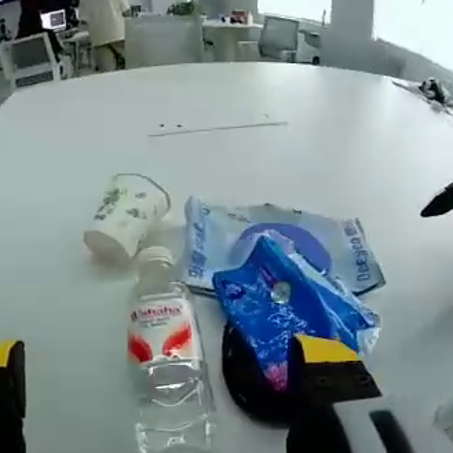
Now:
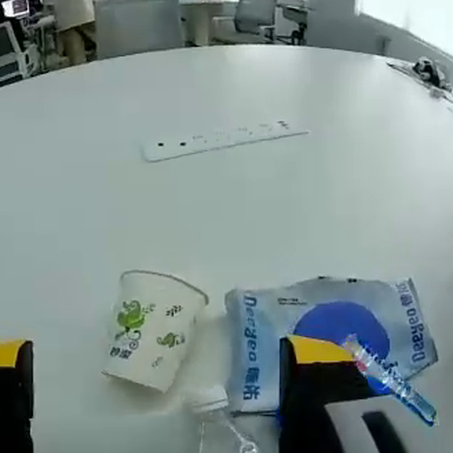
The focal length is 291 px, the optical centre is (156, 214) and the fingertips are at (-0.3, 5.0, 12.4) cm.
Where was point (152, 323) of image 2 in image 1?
[124, 200]
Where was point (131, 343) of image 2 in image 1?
[108, 211]
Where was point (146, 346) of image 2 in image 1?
[117, 213]
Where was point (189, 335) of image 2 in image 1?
[150, 217]
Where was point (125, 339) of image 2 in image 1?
[104, 209]
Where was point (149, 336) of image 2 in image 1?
[121, 207]
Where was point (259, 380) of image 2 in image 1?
[204, 266]
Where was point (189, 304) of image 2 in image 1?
[153, 195]
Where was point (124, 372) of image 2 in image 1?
[99, 227]
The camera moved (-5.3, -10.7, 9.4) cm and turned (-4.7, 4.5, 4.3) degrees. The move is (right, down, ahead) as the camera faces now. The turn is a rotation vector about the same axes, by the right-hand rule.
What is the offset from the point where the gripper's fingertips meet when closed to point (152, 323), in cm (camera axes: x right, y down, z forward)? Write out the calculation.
In image 1: (124, 200)
Lens distortion: small
Without the rotation = (124, 200) rotated by (4.7, -4.5, -4.3) degrees = (98, 179)
Disparity in y = 179 - 323 = -144 px
Pixels from centre = 179 - 214 = -35 px
Depth = (focal length × move down - pixels from centre × move ahead) / disparity = (291 × (-10.7) - (-35) × 9.4) / (-144) = (-3113.7 - (-329)) / (-144) = -2784.7 / (-144) = 19.3 cm
Right of the camera ≈ -0.3 cm
Down from the camera ≈ 7.6 cm
Offset = (right, down, depth) - fingertips = (-0.3, 7.6, 19.3) - (-0.3, 5.0, 12.4) = (0.0, 2.6, 6.9) cm
Between the fingers? no
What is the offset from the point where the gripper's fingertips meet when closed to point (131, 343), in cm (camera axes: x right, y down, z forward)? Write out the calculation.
In image 1: (108, 211)
Lens distortion: large, but it has little effect on this depth
Without the rotation = (108, 211) rotated by (4.7, -4.5, -4.3) degrees = (83, 191)
Disparity in y = 191 - 343 = -152 px
Pixels from centre = 191 - 214 = -23 px
Depth = (focal length × move down - pixels from centre × move ahead) / disparity = (291 × (-10.7) - (-23) × 9.4) / (-152) = (-3113.7 - (-216.2)) / (-152) = -2897.5 / (-152) = 19.1 cm
Right of the camera ≈ -1.7 cm
Down from the camera ≈ 9.1 cm
Offset = (right, down, depth) - fingertips = (-1.7, 9.1, 19.1) - (-0.3, 5.0, 12.4) = (-1.4, 4.1, 6.7) cm
Between the fingers? no
